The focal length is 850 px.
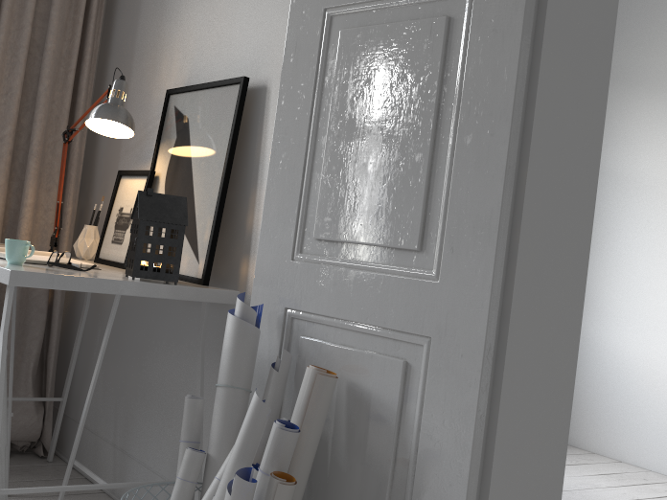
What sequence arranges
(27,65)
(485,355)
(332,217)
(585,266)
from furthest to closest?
(27,65)
(332,217)
(585,266)
(485,355)

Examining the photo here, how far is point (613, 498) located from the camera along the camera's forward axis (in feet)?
12.9

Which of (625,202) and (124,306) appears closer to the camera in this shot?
(124,306)

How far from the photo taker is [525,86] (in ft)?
5.51

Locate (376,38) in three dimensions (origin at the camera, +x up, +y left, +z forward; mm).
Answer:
(472, -95, 1887)

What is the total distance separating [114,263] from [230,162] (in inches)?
25.1

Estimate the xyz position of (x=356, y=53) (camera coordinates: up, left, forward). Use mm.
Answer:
(449, -51, 1925)

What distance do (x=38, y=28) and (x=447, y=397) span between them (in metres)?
2.37

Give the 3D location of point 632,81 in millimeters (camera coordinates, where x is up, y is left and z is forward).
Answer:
(975, -1723, 4997)

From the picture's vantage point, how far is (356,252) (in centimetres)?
188

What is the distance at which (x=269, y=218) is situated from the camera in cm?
206

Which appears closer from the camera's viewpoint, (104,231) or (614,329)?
(104,231)

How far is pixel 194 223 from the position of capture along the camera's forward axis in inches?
99.0

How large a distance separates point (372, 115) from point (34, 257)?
1.14 m

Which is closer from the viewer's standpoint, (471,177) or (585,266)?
(471,177)

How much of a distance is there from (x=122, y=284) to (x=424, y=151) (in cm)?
86

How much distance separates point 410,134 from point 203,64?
116 centimetres

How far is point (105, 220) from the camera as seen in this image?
9.58ft

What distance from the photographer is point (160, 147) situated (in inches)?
110

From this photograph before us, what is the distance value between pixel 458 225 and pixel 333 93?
0.48 m

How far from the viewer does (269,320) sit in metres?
2.03

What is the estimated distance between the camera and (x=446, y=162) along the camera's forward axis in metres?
1.74

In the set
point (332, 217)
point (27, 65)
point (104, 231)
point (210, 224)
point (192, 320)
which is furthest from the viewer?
point (27, 65)
